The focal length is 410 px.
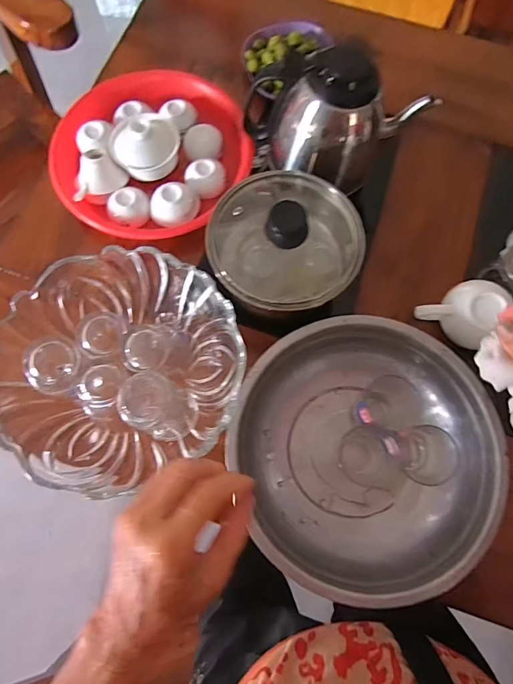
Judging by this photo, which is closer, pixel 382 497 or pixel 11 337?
pixel 11 337

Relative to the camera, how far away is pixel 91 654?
0.810ft

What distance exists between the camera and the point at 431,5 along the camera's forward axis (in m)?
1.281

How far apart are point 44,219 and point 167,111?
21.8 cm

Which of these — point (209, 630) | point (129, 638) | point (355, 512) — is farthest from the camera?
point (209, 630)

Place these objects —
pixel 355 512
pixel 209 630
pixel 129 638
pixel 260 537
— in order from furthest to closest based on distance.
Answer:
pixel 209 630 > pixel 355 512 > pixel 260 537 > pixel 129 638

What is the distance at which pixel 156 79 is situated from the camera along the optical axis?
55.9cm

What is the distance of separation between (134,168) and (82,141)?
84 millimetres

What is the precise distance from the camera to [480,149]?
574 mm

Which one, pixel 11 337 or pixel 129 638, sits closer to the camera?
pixel 129 638

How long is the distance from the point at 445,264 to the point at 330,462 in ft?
0.948

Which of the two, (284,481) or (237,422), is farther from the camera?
(284,481)

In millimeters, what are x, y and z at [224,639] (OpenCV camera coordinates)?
(-38, 353, 491)

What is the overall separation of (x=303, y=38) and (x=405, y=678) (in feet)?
2.428

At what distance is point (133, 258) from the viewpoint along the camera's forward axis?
42.9 centimetres

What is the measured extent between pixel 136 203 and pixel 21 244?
15.6cm

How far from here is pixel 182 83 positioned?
56.2cm

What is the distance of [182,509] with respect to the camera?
24.7 centimetres

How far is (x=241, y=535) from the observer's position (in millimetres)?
269

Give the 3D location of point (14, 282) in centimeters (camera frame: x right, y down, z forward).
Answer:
(-29.8, -7.3, 50.8)

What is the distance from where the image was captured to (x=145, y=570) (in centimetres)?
23.7

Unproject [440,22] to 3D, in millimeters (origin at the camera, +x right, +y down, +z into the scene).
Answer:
(576, -1000, 1292)

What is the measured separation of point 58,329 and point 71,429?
4.20 inches
